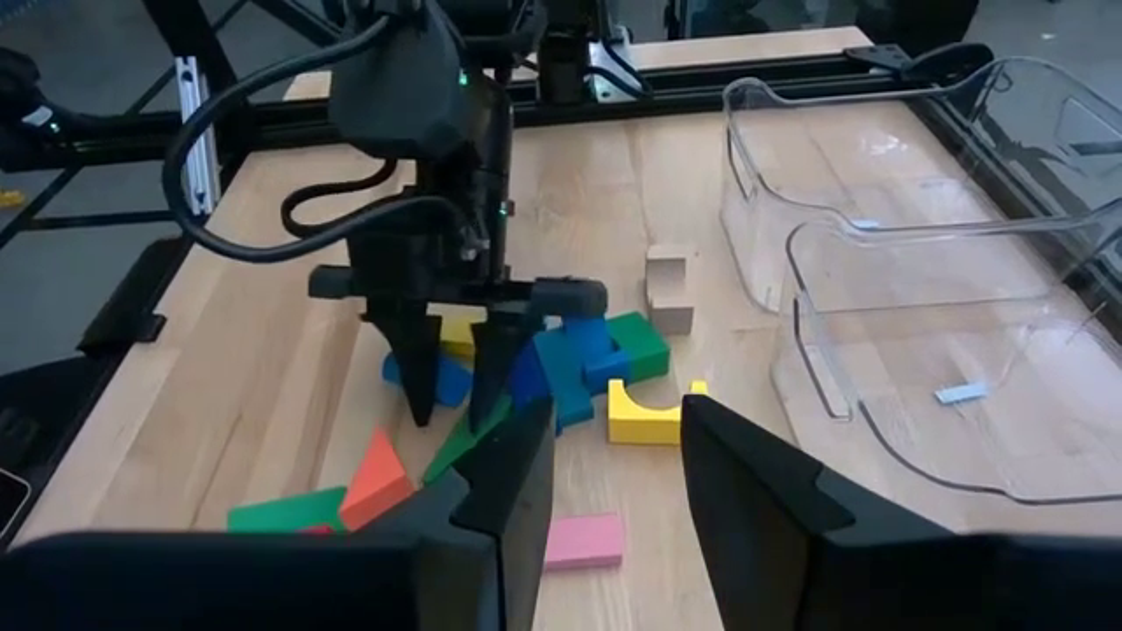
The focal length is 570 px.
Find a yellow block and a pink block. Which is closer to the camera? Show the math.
Yellow block: at (640, 426), depth ≈ 34.4 cm
Pink block: at (586, 537), depth ≈ 31.2 cm
Comparison: 31.2 < 34.4
Answer: pink block
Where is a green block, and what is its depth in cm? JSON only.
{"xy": [637, 339], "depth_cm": 39.0}
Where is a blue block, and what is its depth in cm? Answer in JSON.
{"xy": [558, 358], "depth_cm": 39.2}
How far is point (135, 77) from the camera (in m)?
2.450
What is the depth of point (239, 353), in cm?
43.5
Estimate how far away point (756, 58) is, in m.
0.671
